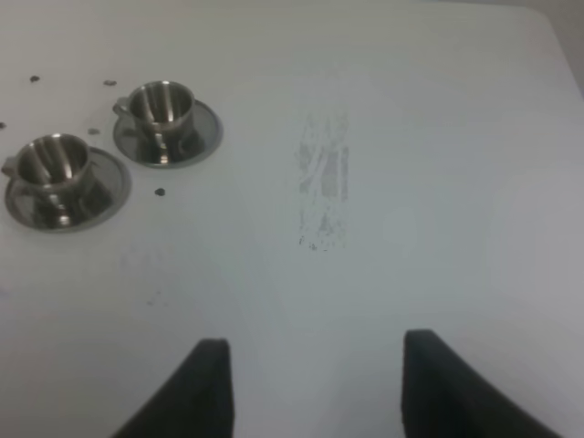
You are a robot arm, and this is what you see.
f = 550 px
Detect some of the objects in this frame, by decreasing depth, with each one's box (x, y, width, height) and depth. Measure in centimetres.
1. metal saucer: [113, 101, 109, 68], 49.8 cm
2. metal cup: [113, 81, 83, 83], 49.1 cm
3. metal saucer: [5, 148, 125, 85], 45.7 cm
4. metal cup: [2, 133, 93, 93], 45.2 cm

